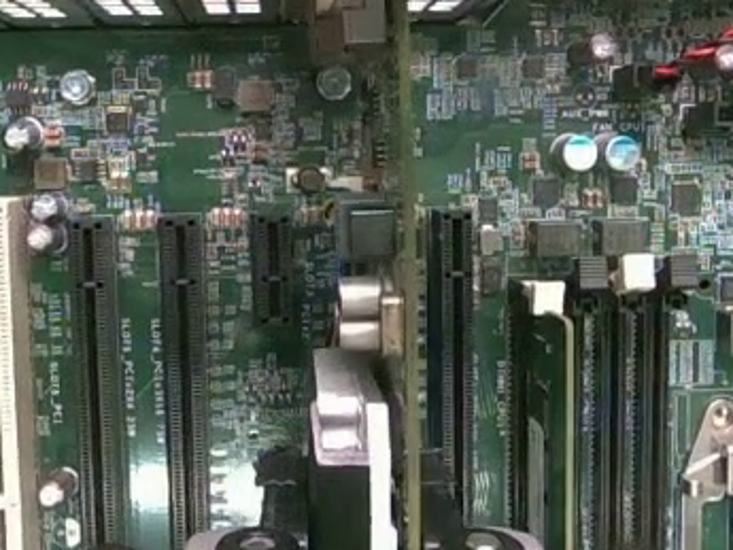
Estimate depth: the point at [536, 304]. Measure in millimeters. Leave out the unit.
183
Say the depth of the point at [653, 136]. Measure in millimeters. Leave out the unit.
200
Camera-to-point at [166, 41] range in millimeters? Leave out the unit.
184
